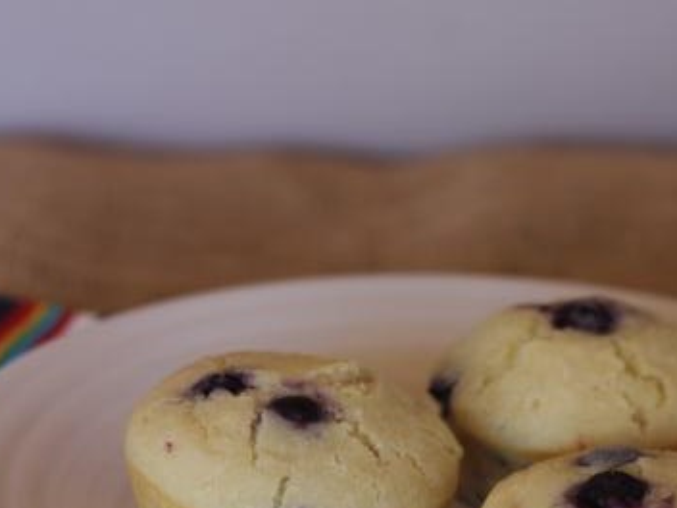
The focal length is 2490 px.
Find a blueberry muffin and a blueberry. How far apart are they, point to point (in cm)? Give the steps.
Blueberry muffin: at (287, 476), depth ≈ 51.7 cm
Blueberry: at (618, 503), depth ≈ 50.4 cm
Difference in the image plane ≈ 6.8 cm
Depth difference = 51.7 − 50.4 = 1.3 cm
Distance = √(difference in the image plane² + depth difference²) = √(6.8² + 1.3²) = 6.9 cm
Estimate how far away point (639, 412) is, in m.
0.559
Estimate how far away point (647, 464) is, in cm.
51.6
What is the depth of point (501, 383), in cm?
57.1
